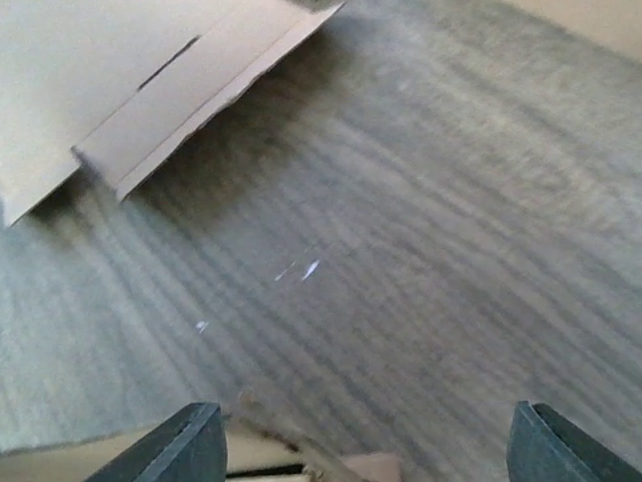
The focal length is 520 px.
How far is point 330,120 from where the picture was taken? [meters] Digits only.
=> 0.313
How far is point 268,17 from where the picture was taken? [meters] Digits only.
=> 0.375
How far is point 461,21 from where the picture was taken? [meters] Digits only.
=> 0.316
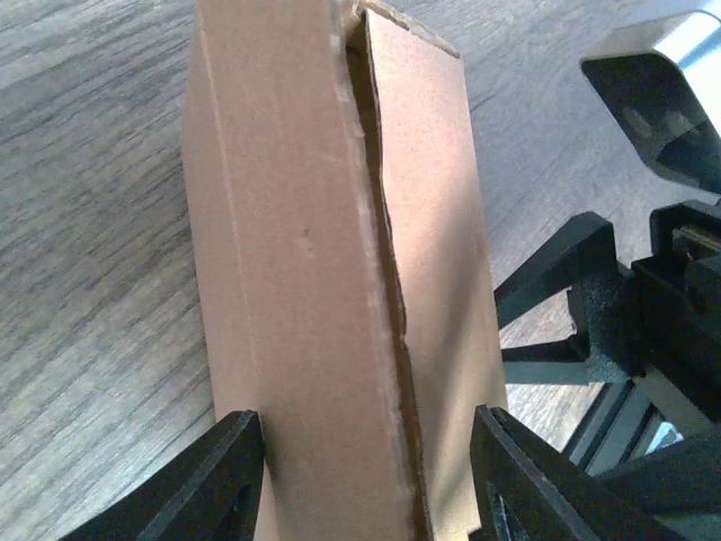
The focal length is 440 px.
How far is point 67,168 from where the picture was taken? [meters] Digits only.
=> 0.167
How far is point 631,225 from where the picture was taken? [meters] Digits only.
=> 0.314
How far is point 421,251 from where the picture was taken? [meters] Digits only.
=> 0.091
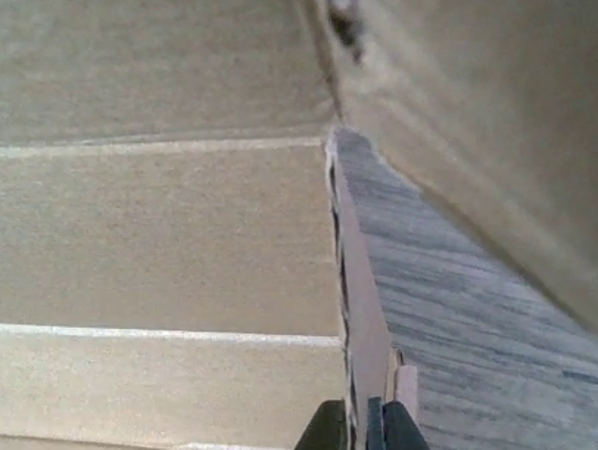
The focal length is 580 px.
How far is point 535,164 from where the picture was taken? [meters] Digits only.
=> 0.206
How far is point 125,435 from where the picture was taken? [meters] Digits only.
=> 0.189
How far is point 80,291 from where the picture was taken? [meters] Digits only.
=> 0.152
